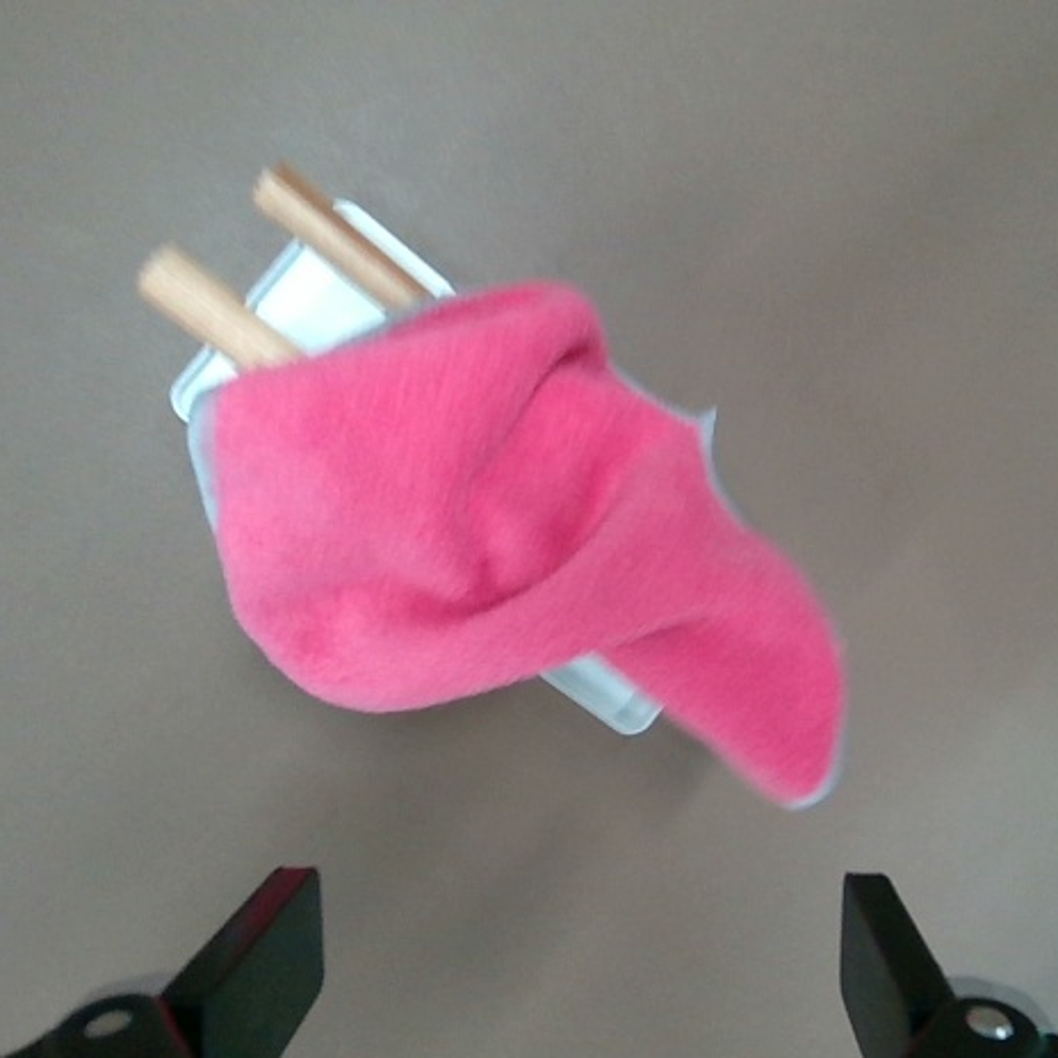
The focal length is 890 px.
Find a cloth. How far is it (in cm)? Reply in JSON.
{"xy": [454, 511], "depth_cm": 23.2}
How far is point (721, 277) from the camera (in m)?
0.399
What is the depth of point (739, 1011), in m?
0.449
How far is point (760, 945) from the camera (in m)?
0.448
